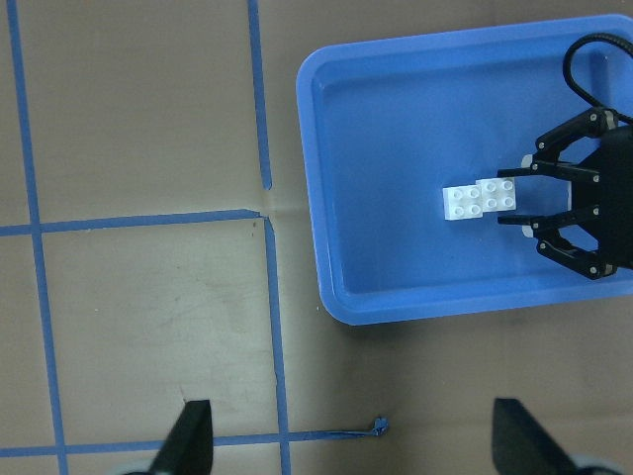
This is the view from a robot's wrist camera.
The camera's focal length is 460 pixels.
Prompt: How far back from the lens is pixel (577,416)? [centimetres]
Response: approx. 48.4 cm

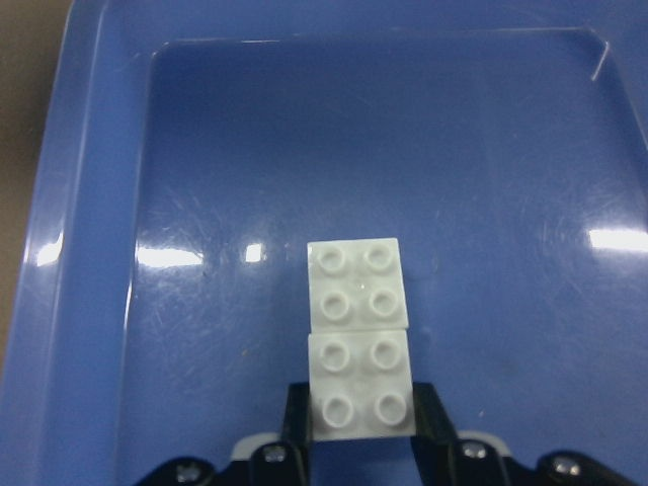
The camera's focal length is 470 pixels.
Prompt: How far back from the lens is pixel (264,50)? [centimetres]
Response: approx. 22.3 cm

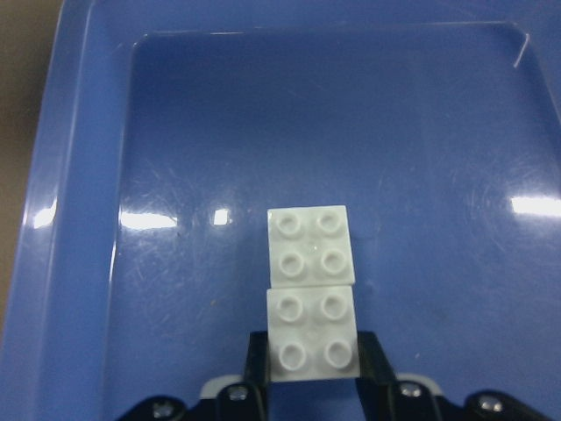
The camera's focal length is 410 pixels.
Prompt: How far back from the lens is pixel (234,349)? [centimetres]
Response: approx. 16.5 cm

